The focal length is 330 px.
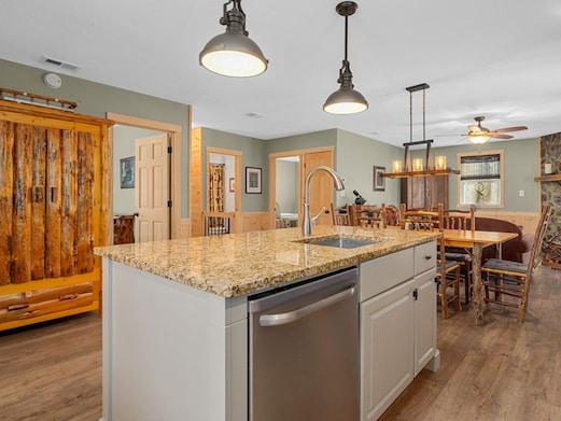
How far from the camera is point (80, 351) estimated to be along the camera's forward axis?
2590mm

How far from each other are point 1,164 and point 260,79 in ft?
7.97

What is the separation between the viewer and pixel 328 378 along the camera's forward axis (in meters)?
1.32

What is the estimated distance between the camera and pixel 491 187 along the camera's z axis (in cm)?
720

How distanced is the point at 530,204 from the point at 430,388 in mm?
6390

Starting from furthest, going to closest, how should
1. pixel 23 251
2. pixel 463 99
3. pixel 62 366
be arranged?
pixel 463 99
pixel 23 251
pixel 62 366

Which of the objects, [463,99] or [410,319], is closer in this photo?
[410,319]

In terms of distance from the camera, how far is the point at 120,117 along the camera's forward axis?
12.8 ft

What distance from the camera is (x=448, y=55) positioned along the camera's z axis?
2906 millimetres

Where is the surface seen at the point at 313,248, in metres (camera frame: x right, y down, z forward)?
(0.17, 0.19, 1.66)

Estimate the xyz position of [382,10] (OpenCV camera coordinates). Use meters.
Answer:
(0.71, -1.39, 2.24)

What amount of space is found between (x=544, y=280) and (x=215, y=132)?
18.7ft

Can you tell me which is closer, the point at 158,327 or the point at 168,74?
the point at 158,327

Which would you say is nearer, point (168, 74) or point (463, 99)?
point (168, 74)

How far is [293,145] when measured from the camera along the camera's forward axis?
661 cm

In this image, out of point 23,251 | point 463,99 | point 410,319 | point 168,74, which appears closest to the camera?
point 410,319

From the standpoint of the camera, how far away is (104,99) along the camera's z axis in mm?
3777

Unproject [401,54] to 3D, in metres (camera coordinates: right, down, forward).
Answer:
(1.09, -1.40, 2.90)

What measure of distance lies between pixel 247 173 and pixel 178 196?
251cm

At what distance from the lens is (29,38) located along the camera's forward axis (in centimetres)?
271

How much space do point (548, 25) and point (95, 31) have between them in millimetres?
3438

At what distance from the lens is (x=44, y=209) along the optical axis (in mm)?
2930

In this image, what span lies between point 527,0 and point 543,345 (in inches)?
99.8
